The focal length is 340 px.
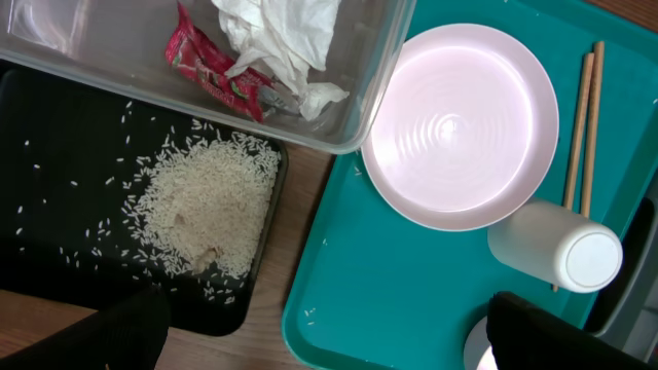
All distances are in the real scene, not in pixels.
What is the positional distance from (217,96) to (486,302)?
1.071ft

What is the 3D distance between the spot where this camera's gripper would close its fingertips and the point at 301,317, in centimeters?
25.9

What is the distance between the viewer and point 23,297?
313 mm

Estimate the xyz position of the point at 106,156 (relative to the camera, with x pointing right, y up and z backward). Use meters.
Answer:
(-0.203, 0.027, -0.299)

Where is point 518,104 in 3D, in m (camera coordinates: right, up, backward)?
(0.181, 0.079, -0.320)

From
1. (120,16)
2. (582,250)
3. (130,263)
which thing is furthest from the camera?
(130,263)

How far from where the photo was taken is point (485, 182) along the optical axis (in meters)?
0.328

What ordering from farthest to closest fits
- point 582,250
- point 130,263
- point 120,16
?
point 130,263, point 120,16, point 582,250

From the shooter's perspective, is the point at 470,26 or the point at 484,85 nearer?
the point at 470,26

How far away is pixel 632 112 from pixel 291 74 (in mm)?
345

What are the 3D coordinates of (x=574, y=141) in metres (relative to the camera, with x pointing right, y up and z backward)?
(0.243, 0.045, -0.330)

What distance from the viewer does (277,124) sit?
25.9cm

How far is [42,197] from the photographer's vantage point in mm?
301

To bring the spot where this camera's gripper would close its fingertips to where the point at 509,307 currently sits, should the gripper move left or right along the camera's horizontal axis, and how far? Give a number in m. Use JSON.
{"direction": "right", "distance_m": 0.047}

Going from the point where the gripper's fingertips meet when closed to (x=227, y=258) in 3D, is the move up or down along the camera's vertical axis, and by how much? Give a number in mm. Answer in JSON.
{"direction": "down", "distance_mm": 36}

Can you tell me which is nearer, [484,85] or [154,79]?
[154,79]

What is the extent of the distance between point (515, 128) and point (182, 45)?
0.311 m

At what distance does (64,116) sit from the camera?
293mm

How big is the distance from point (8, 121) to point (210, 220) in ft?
0.634

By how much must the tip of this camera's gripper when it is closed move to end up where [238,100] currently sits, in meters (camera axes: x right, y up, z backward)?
(-0.060, 0.090, -0.123)

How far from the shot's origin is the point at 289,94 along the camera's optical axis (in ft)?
0.855

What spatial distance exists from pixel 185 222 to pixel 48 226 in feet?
0.408

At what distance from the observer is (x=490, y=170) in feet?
1.071

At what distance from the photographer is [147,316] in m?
0.084

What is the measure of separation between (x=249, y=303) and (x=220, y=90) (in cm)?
20.5

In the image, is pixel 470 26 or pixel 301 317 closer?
pixel 470 26

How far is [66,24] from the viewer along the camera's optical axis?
285mm
